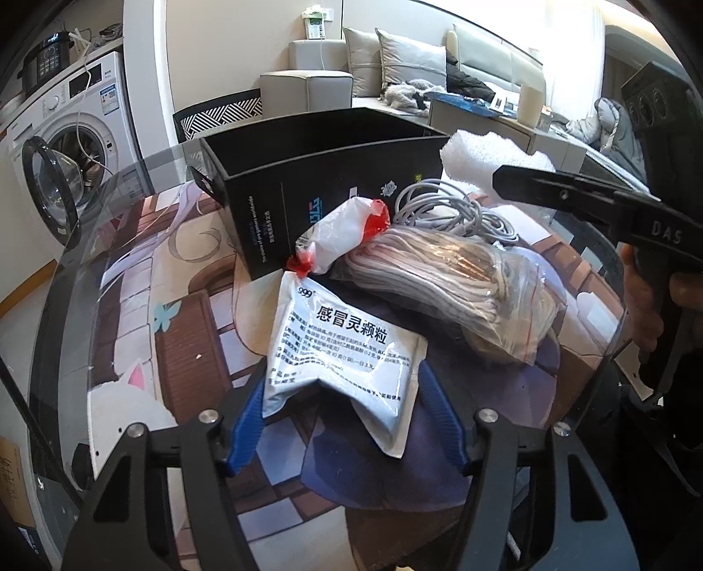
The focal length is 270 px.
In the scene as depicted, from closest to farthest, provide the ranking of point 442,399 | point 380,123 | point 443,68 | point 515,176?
1. point 442,399
2. point 515,176
3. point 380,123
4. point 443,68

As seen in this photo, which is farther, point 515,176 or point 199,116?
point 199,116

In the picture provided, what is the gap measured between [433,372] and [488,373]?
0.059 meters

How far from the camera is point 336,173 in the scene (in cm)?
15.1

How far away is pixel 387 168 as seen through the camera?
0.171 m

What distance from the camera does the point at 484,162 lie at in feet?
0.375

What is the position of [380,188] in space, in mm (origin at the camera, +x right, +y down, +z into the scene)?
(21, -73, 180)

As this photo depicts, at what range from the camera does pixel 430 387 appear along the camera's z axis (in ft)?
0.313

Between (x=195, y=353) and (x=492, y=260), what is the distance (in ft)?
0.569

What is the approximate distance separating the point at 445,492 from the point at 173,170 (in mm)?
519

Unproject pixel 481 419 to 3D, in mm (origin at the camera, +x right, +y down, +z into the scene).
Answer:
(41, 39, 70)

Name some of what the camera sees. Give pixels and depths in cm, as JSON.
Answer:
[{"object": "white medicine sachet", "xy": [346, 351], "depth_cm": 11.8}]

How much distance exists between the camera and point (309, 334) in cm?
11.7

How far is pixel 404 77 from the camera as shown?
1.060 metres

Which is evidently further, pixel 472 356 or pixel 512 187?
pixel 472 356

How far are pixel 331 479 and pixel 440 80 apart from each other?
173.9 cm

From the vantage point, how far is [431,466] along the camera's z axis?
101 millimetres

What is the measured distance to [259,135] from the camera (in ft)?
0.666
